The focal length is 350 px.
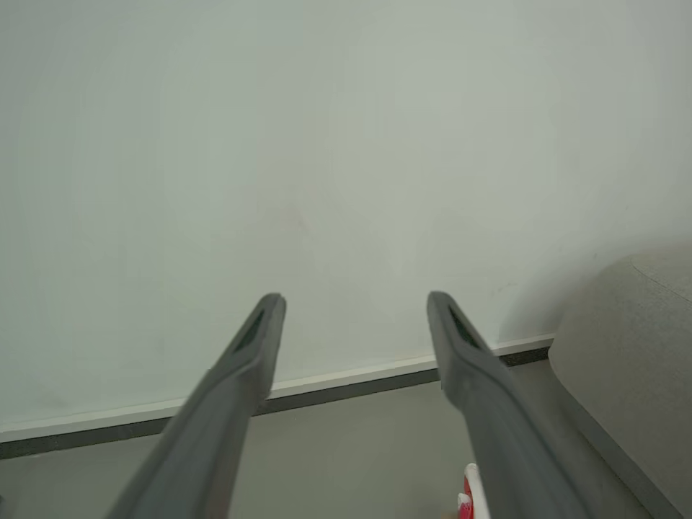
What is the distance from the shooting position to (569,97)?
0.495 m

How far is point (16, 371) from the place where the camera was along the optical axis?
47.9 centimetres

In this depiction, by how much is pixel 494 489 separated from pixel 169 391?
61.5 centimetres

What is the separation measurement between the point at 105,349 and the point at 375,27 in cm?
55.4

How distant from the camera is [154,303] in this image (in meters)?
0.484

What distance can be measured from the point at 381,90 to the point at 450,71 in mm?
92

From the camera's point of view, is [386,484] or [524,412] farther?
[386,484]

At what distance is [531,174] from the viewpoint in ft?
1.772

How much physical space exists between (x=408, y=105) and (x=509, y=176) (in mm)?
200

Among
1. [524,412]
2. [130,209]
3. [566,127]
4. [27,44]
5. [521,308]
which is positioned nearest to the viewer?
[524,412]

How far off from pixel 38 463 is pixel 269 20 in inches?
28.72

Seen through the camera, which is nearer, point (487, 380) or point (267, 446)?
point (487, 380)

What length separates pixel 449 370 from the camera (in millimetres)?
84

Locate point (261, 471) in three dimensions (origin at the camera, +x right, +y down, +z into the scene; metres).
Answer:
(-0.134, 0.337, 0.541)

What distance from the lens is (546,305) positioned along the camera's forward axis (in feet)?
2.277

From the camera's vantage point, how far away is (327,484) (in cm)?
52.5

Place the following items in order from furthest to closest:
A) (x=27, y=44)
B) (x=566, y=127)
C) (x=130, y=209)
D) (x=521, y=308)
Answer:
(x=521, y=308) > (x=566, y=127) > (x=130, y=209) > (x=27, y=44)

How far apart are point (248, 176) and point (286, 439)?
0.439 metres

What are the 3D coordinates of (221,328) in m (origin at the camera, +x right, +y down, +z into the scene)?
(-0.188, 0.104, 0.530)

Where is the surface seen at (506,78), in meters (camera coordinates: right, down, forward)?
(0.210, -0.238, 0.462)

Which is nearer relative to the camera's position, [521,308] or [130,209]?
[130,209]

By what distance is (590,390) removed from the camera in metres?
0.517

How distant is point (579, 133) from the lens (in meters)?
0.526
